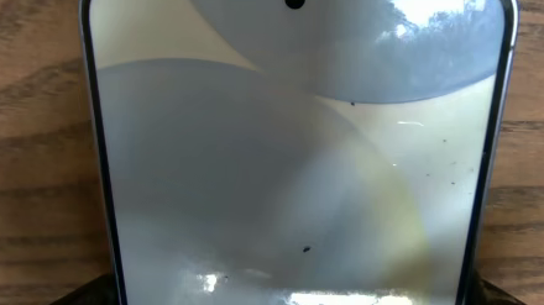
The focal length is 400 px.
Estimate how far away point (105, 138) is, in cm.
7.4
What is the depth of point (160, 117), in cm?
7.2
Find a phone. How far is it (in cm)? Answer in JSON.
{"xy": [299, 80], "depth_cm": 6.9}
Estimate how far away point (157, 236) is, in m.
0.08
